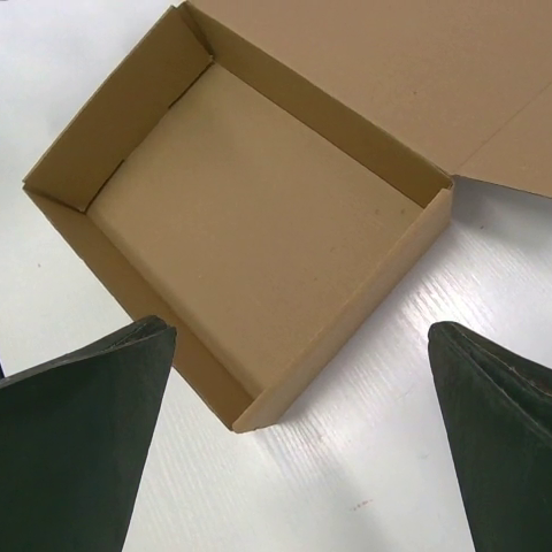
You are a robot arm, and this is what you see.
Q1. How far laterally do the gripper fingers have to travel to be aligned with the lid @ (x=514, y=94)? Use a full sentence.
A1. To be in line with the lid @ (x=514, y=94), the fingertips should slide 12.6 centimetres to the right.

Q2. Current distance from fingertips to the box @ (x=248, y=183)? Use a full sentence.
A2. The Euclidean distance from the gripper fingertips to the box @ (x=248, y=183) is 22.9 centimetres.

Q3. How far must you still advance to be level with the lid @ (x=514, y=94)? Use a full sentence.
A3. Looking down the gripper's axis, the fingertips are behind the lid @ (x=514, y=94) by 17.1 centimetres.

